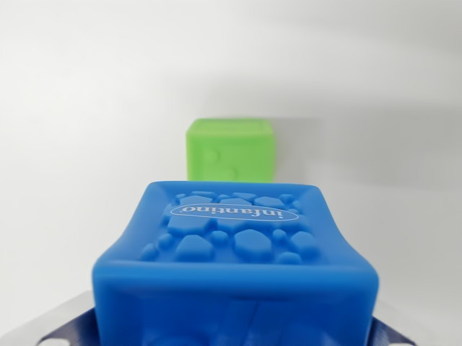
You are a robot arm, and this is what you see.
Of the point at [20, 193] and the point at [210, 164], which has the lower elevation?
point at [20, 193]

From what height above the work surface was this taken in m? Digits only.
0.267

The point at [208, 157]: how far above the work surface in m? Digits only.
0.049

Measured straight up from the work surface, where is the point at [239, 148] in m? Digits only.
0.049

